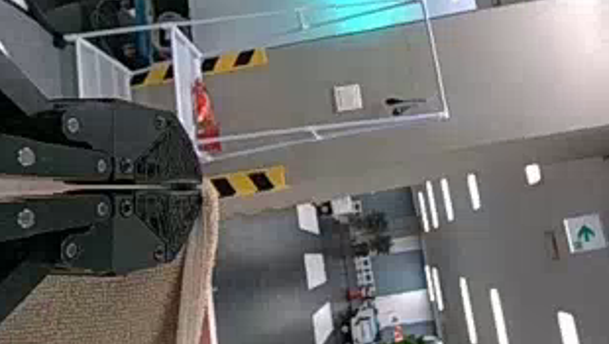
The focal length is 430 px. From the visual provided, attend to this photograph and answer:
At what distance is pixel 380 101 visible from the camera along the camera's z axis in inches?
79.73

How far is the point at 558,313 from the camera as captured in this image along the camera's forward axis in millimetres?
3593

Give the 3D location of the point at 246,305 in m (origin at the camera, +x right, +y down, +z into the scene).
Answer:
(-0.495, 1.159, 3.704)

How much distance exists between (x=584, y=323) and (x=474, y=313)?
4.38 meters

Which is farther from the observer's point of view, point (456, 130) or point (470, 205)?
point (470, 205)

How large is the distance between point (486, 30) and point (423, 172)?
30.99 inches

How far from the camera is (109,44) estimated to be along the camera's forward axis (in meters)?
2.27

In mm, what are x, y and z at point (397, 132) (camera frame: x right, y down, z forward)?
(441, -184, 1978)

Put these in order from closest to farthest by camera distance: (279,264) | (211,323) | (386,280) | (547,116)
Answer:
(547,116)
(211,323)
(279,264)
(386,280)

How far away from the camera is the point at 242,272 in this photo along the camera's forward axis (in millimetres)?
3782

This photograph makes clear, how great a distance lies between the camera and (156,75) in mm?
2269

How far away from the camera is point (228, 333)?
3.22m

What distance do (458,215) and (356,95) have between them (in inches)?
241.44

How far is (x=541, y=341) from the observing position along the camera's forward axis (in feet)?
13.79

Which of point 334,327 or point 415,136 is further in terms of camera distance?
point 334,327

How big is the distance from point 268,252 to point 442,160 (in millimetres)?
2969

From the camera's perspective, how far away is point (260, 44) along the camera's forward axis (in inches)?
86.92

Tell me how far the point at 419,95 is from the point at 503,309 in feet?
15.24

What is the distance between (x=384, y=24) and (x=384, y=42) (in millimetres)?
94

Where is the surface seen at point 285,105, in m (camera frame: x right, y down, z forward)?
(-0.086, -0.325, 2.113)

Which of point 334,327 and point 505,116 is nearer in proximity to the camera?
point 505,116

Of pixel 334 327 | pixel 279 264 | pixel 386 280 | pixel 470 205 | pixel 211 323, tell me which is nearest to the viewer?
pixel 211 323

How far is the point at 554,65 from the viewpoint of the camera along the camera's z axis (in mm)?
1892
